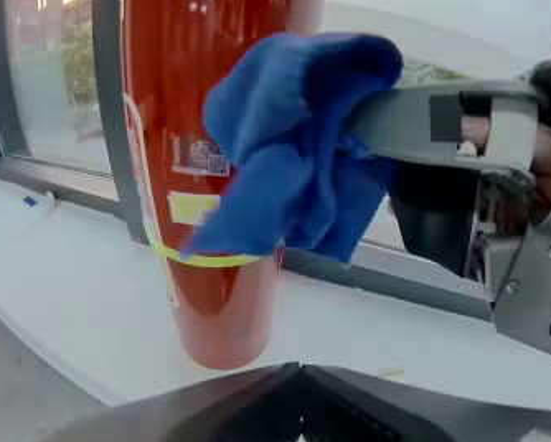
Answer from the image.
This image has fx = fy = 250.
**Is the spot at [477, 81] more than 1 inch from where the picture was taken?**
Yes.

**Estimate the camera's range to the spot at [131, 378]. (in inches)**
Around 10.4 inches.

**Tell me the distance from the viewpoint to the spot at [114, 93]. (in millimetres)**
Somewhere near 301 millimetres.

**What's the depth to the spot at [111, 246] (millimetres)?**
I'd estimate 448 millimetres.

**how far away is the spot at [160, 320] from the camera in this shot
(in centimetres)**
Roughly 33.6 centimetres.

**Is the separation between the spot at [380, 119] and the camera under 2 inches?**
No.

